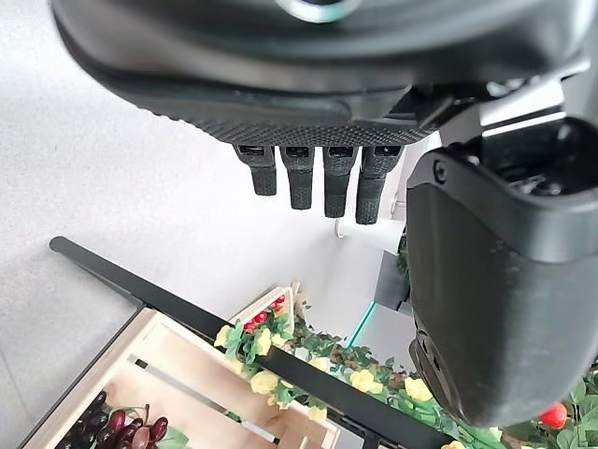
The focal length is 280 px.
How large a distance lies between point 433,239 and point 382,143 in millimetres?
36

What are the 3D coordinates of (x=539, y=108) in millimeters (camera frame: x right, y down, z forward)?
(40, -22, 50)

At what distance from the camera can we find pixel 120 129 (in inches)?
24.81

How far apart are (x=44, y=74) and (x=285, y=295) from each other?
3.681 ft

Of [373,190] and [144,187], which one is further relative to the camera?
[144,187]

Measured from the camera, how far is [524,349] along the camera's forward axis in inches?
2.19

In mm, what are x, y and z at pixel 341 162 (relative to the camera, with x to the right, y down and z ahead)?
(13, -33, 130)

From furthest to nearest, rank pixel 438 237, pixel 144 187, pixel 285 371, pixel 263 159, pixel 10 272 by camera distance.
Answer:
pixel 144 187 > pixel 10 272 > pixel 285 371 > pixel 263 159 > pixel 438 237

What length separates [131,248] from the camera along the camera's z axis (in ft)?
2.334

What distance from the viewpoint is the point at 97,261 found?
0.534 m

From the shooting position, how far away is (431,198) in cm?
6.8

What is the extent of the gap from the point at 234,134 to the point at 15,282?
70.7 centimetres

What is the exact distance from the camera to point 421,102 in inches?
2.48

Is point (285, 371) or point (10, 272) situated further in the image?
point (10, 272)

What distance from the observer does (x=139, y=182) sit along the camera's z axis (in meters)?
0.696

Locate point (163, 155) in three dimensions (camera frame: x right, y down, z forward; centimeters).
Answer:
(-38.6, -20.2, 73.0)

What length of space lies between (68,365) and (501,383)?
2.846 ft

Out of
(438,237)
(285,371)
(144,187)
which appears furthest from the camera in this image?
(144,187)

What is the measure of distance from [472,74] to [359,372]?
40.5 centimetres

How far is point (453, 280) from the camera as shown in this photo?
0.210 feet

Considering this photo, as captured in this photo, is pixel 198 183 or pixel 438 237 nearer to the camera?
pixel 438 237

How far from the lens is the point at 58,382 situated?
622 mm

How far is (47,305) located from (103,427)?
0.361m
